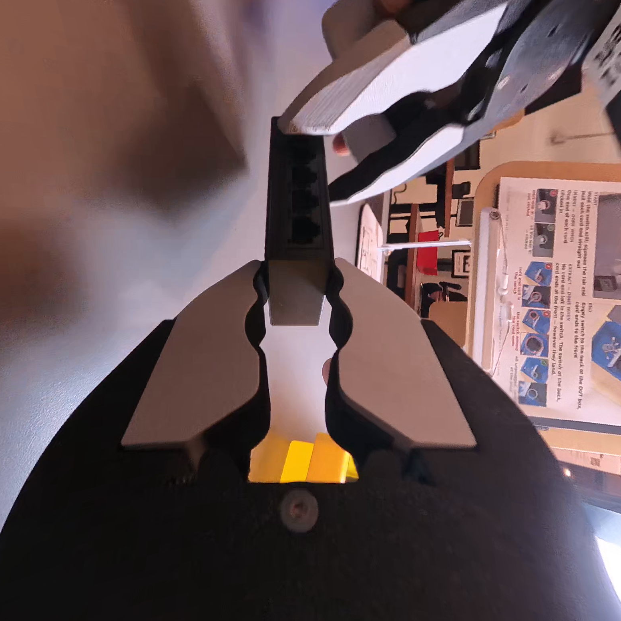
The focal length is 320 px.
* **pixel x=131, y=435 depth:** 65 mm.
* **less depth (the switch at x=300, y=200 vs the printed sheet at x=580, y=296):** The switch.
* **sensor-to-yellow bin at x=302, y=462 distance:** 254 mm.
* **pixel x=241, y=402 distance to camera:** 72 mm.
* **proximity winner pixel x=160, y=378 vs pixel x=143, y=3:** Pixel x=160, y=378.
